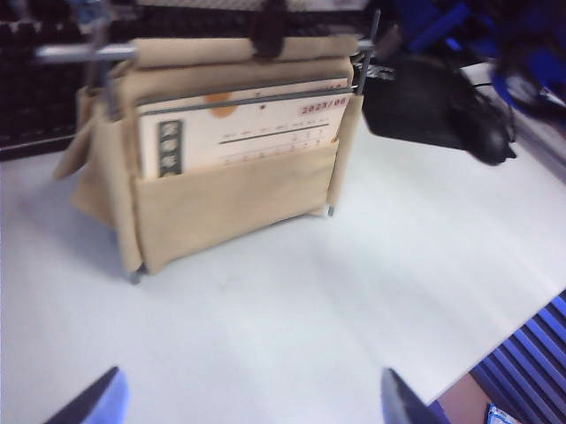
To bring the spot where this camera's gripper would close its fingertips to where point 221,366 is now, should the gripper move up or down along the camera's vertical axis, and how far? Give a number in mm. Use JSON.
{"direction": "down", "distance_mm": 66}

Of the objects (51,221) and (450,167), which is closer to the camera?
(51,221)

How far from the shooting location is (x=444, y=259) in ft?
1.351

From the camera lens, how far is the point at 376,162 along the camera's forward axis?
490mm

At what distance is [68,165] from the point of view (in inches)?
10.67

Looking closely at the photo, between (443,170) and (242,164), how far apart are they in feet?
1.112

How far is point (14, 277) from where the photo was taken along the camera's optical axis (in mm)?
269

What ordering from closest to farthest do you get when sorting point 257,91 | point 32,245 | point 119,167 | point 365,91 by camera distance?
1. point 119,167
2. point 257,91
3. point 32,245
4. point 365,91

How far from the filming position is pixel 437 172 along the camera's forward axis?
0.518 m

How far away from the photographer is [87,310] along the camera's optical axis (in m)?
0.270

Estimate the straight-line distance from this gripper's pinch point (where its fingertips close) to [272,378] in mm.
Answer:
197

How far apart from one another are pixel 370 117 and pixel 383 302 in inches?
11.74

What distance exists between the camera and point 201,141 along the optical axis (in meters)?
0.248

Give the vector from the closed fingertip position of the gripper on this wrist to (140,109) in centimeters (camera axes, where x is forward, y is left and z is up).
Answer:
(11.8, 7.0, 9.3)

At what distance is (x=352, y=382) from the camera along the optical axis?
293 millimetres

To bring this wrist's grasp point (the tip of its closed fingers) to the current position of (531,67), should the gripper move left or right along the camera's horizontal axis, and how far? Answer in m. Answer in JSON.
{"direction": "right", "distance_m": 0.130}

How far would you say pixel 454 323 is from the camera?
0.359 m

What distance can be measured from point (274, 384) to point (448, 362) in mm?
151

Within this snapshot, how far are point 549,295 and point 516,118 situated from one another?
0.369 metres

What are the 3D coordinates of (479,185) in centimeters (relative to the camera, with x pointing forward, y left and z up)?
(53.0, -24.9, 3.7)

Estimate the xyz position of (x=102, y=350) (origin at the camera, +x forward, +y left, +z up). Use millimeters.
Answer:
(256, 119, -87)

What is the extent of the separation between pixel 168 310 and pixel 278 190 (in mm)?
121

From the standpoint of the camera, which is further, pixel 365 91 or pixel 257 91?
pixel 365 91

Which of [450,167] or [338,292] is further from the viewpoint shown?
[450,167]

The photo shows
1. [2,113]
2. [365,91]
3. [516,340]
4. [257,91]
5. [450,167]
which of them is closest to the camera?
[257,91]

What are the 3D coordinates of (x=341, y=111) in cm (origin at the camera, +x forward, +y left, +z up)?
(31.0, -4.0, 7.8)

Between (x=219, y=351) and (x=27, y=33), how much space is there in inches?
13.74
